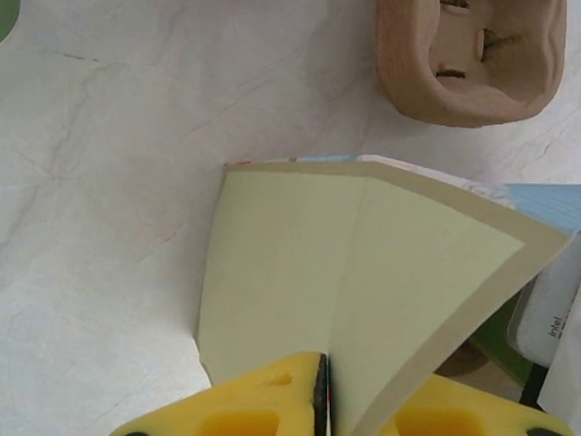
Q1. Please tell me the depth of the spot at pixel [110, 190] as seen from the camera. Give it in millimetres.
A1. 298 millimetres

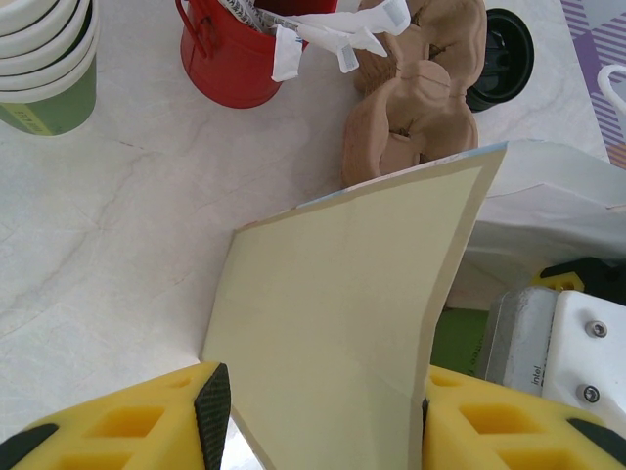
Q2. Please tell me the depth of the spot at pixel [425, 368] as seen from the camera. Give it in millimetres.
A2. 75 millimetres

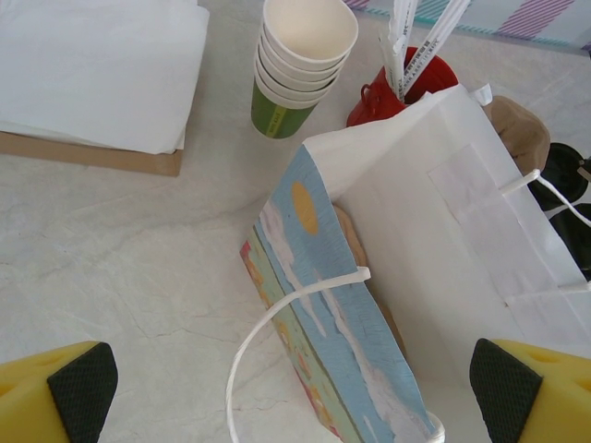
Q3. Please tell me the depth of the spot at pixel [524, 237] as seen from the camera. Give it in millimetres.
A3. 213 millimetres

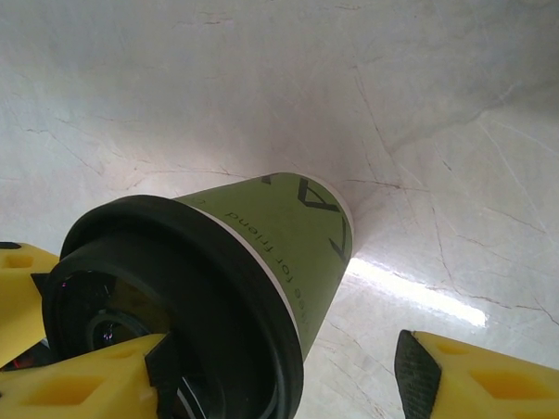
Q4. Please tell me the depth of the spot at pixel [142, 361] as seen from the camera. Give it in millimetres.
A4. 74 millimetres

